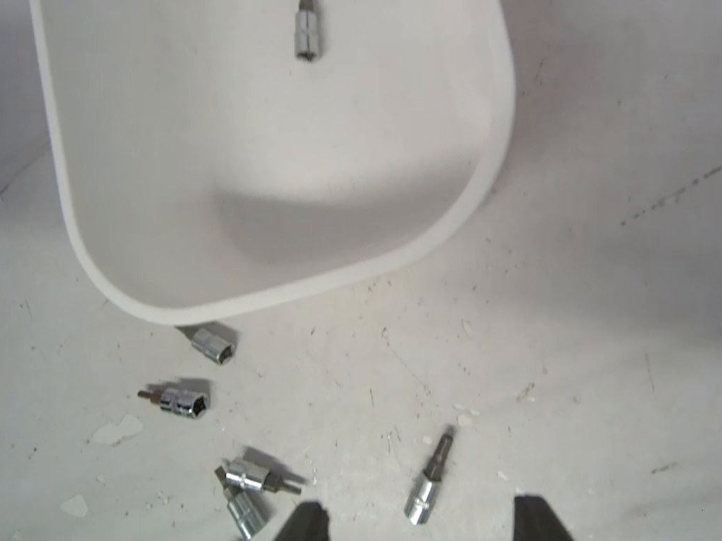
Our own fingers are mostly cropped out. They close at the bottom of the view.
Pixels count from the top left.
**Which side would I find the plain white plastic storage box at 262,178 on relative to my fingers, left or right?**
left

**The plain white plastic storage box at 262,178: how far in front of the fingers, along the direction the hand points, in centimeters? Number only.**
15.1

